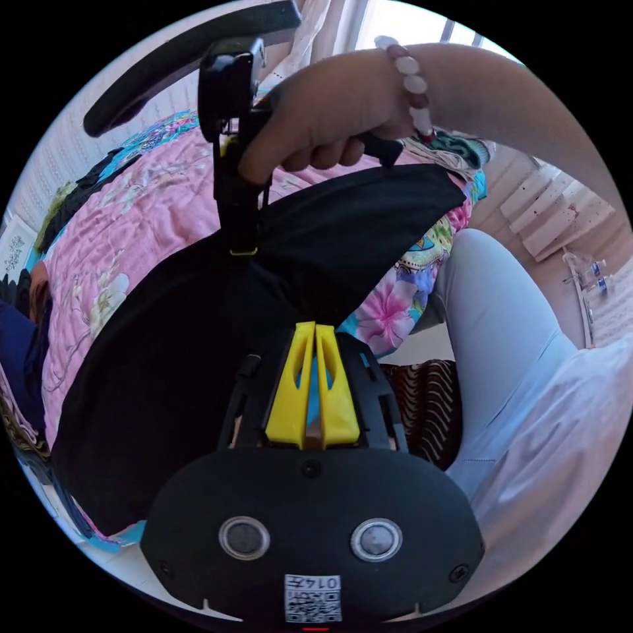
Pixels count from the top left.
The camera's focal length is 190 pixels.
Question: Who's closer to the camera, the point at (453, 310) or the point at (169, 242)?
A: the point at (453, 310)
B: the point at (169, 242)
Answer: B

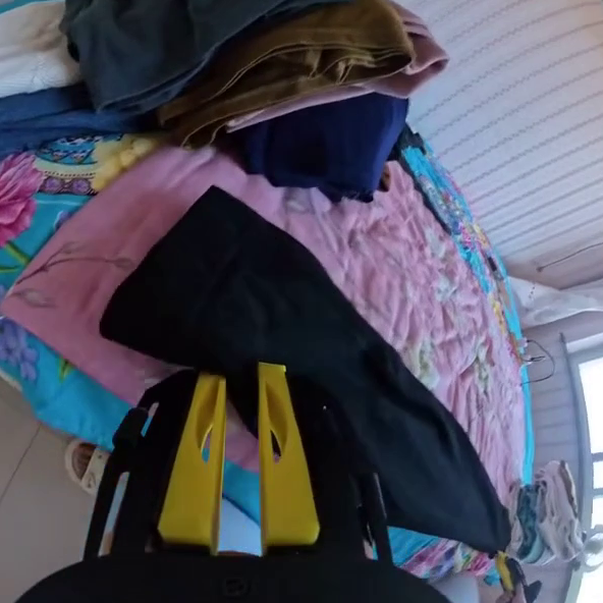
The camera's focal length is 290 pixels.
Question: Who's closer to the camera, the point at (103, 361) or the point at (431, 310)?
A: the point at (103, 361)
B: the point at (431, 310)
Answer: A

